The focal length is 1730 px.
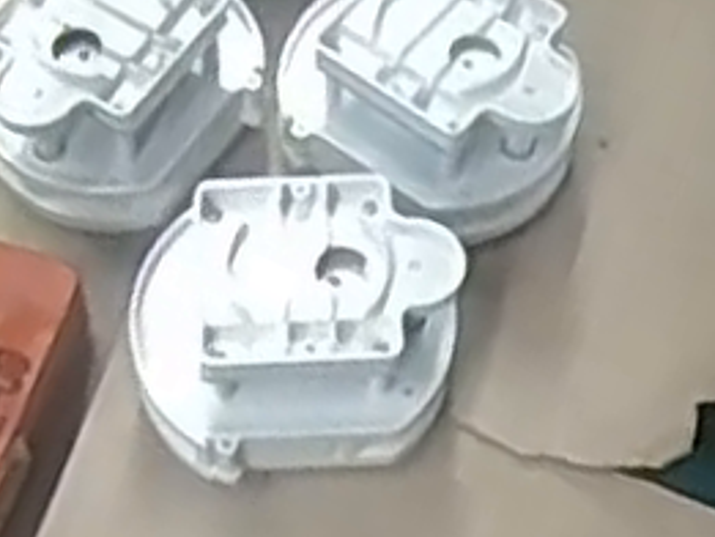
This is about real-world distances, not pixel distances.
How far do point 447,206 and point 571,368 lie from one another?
0.156 feet

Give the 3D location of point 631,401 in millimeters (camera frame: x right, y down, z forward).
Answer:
(62, 30, 399)

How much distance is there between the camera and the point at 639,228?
0.421 m

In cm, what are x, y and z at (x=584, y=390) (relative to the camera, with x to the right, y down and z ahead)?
(5.2, 2.8, 40.4)

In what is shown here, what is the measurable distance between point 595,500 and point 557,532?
0.041 feet

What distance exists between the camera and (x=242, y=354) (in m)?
0.358

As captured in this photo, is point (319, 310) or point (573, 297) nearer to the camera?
point (319, 310)

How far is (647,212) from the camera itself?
422 mm

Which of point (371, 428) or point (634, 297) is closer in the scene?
point (371, 428)

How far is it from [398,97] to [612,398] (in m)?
0.084

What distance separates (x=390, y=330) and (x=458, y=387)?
5.2 cm

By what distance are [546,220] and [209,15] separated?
97 mm

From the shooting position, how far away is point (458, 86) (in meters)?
0.393

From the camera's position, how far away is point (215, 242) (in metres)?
0.372

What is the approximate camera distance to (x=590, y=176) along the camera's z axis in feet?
1.419

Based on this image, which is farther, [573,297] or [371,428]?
[573,297]

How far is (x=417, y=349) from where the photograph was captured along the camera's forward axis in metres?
0.388

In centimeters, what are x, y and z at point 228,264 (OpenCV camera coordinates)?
(-2.7, -0.1, 36.4)

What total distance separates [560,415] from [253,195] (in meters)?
0.088

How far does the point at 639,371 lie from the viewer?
0.403m

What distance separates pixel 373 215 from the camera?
1.229ft
